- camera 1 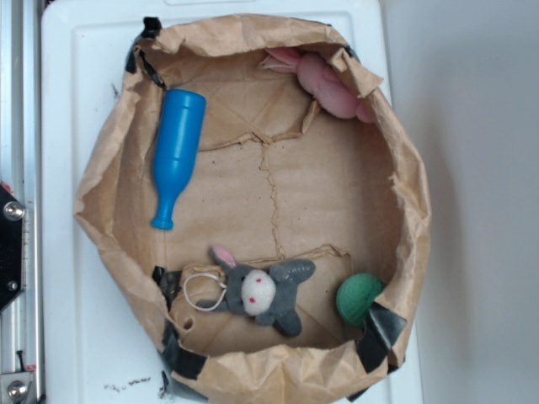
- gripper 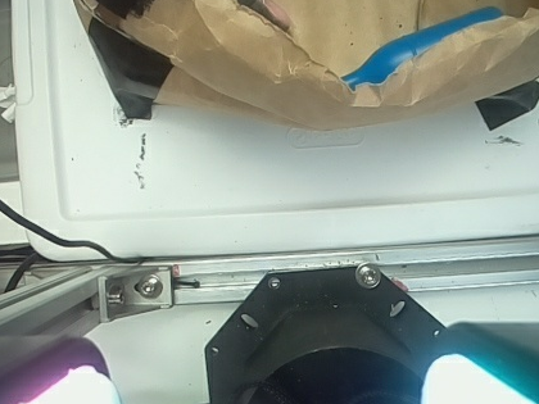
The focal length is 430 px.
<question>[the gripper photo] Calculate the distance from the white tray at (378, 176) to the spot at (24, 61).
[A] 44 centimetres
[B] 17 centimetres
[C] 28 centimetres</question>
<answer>C</answer>
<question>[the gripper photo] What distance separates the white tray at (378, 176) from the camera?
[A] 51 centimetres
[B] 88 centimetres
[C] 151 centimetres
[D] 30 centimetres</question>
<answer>D</answer>
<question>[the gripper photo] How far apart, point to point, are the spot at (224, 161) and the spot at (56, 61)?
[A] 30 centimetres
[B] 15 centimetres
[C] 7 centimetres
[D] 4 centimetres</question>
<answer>B</answer>
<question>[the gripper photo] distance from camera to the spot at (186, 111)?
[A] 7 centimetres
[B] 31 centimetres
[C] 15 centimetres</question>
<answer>B</answer>
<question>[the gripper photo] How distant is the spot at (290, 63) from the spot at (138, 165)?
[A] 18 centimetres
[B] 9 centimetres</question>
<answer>A</answer>
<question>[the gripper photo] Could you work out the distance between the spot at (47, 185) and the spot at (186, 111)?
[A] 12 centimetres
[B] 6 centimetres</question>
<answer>A</answer>
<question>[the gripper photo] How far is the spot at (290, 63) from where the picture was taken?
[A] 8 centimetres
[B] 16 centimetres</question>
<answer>B</answer>
